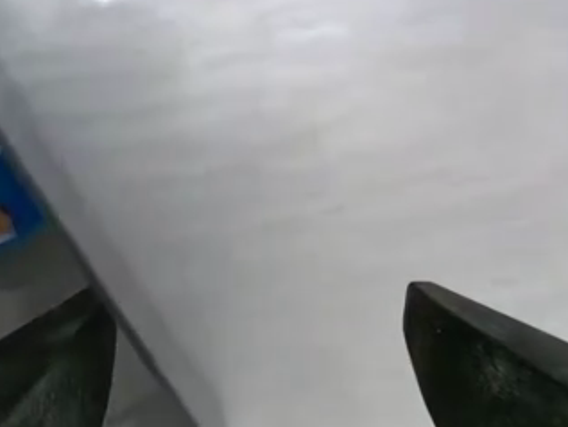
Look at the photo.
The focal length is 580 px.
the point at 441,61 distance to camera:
15.5 cm
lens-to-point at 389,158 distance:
15.8 cm
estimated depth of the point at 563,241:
18.1 cm
